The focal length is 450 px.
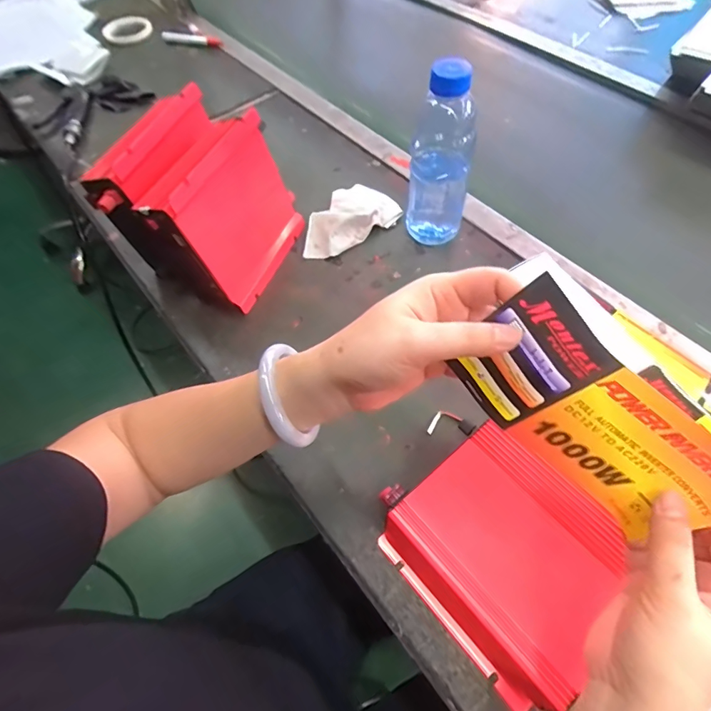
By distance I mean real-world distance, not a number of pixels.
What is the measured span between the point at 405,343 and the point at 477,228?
42.6 centimetres

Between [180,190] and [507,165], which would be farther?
[507,165]

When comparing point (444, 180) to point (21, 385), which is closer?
point (444, 180)

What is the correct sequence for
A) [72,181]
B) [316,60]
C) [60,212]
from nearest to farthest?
[72,181]
[316,60]
[60,212]

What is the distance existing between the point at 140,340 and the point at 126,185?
3.256ft

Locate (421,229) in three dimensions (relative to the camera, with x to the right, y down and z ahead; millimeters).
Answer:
(89, -169, 606)

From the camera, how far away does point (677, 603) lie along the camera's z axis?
8.87 inches

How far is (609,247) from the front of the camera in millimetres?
886

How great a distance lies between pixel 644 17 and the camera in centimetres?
86.2

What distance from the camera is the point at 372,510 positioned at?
0.445m

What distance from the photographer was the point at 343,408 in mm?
302

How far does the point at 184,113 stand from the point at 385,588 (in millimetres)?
549

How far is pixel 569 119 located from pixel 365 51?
27.93 inches

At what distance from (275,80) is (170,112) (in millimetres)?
355

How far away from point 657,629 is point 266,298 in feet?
1.567

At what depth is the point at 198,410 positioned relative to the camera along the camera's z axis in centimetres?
34.0

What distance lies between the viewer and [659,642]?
22.4cm

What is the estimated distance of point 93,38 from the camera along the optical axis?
0.845 m

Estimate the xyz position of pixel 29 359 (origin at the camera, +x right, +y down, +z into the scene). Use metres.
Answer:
(-0.963, 0.012, 1.334)

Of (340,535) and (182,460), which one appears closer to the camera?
(182,460)

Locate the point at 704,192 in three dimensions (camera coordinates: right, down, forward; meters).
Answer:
(0.597, -0.279, 0.773)

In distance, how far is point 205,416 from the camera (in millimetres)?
339

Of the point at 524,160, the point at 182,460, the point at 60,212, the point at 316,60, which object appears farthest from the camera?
the point at 60,212
